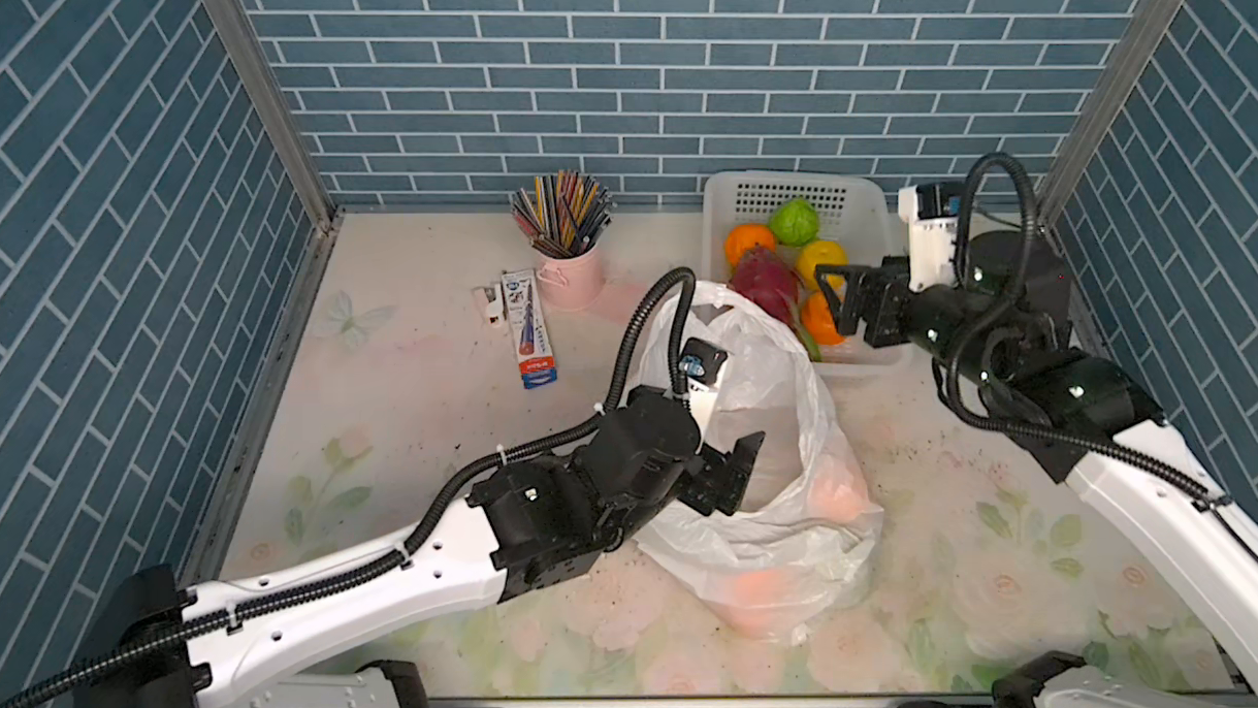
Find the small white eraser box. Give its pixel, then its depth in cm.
(490, 308), 108.4 cm
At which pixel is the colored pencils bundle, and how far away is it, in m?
(561, 214), 1.055 m
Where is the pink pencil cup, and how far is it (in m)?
(573, 283), 1.050 m
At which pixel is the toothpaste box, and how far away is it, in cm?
(527, 320), 107.9 cm
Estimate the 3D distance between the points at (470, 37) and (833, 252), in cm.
58.3
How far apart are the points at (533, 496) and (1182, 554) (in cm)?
41.4
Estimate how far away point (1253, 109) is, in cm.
84.5
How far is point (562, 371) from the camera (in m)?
1.044
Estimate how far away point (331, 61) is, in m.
1.060
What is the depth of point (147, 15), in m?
0.851
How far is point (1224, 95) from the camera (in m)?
0.893
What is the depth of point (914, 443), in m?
0.975
